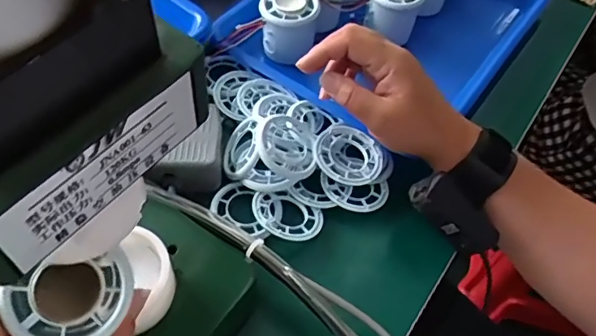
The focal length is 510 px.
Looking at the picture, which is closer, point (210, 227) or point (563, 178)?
point (210, 227)

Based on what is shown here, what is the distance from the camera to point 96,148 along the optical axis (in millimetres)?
150

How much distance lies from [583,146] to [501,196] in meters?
0.461

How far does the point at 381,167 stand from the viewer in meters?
0.422

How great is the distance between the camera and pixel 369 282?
39.1 cm

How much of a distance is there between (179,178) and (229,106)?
0.091m

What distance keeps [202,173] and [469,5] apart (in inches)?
16.32

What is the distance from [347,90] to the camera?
378mm

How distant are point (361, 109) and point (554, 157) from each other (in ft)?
1.864

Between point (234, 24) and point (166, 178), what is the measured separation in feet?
0.655

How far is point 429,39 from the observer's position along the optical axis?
2.031ft

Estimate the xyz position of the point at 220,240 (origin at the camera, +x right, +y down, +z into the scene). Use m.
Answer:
(-0.053, 0.049, 0.346)

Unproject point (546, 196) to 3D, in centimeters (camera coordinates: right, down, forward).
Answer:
(19.2, 2.2, 40.1)

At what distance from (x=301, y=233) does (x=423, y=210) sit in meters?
0.092

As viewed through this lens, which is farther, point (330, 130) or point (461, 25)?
point (461, 25)

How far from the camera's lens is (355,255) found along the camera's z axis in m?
0.400

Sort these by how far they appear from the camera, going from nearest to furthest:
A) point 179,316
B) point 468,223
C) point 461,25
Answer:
1. point 179,316
2. point 468,223
3. point 461,25

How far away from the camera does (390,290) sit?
0.391m

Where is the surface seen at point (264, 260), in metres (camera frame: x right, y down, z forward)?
(-0.023, 0.063, 0.346)

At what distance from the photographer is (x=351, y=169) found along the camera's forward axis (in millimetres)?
423

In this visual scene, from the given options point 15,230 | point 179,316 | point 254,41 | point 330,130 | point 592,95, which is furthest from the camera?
point 592,95

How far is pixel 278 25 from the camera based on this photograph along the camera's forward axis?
472 millimetres
